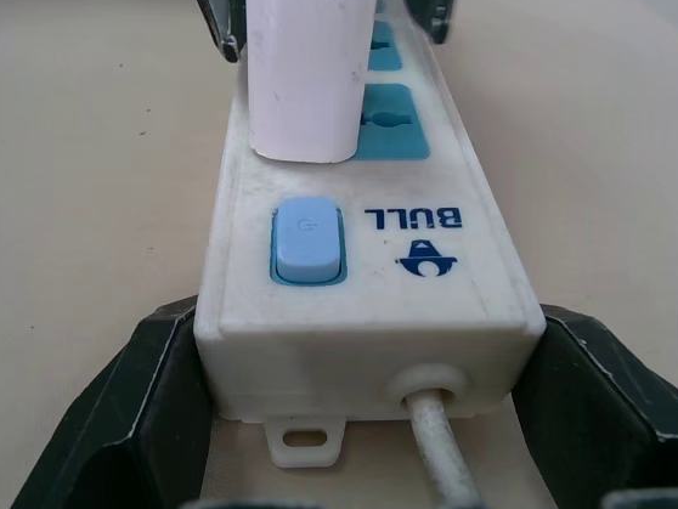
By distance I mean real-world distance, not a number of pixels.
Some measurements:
What distance separates point (x=84, y=292) from point (x=348, y=80)?

7.8 cm.

Of point (x=96, y=303) and point (x=348, y=80), which is a longer way from the camera?

Point (x=96, y=303).

At what distance from the camera does point (x=84, y=292) appear?

11.1 cm.

Using depth, how far is point (x=289, y=74) from point (x=96, y=303)?

6.9 cm.

Looking at this photo, is point (x=89, y=416) or point (x=308, y=429) farther from where the picture was taken?

Point (x=308, y=429).

What depth would a depth sensor at the camera report for point (x=289, y=74)?

8.6 cm.

From this vantage point, how far off is point (x=179, y=317)?

7.7 cm.

How much distance lies between point (x=308, y=429) and point (x=89, y=416), point to point?

4.2 cm.

